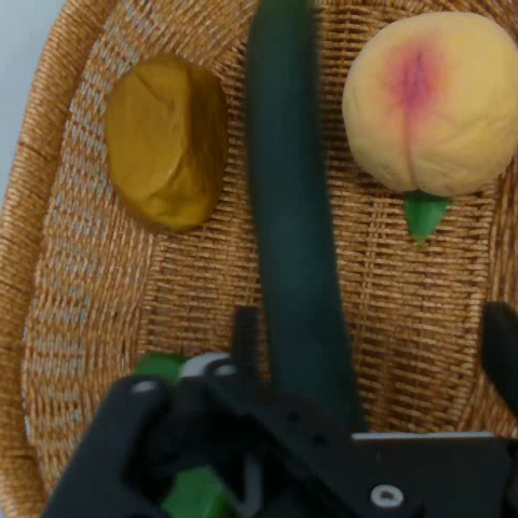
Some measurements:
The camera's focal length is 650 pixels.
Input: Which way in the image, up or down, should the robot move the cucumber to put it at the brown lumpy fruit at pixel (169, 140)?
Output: up
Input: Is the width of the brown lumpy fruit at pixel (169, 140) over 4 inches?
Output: no
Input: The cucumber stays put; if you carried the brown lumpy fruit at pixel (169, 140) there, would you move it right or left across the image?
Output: right
